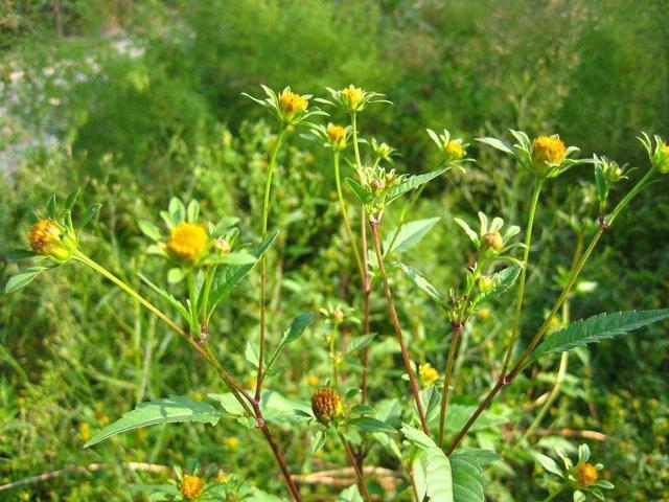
Prompt: Give the depth of the hairy stem at (263,261) relative to the camera. I need it in metres.
Response: 0.26

Prompt: What's the distance to the reddish brown stem at (398,327) from the camera position in metres?
Response: 0.27

Prompt: how far apart the green stem at (552,314) and the lance-shaped leaf at (160,416)
I need it in metres.
Response: 0.12

Prompt: In the real world, how wide is the flower disc floret at (51,240) in metres?
Response: 0.01

Prompt: Which object is physically larger, the green stem at (552,314) or the reddish brown stem at (398,327)?
Response: green stem

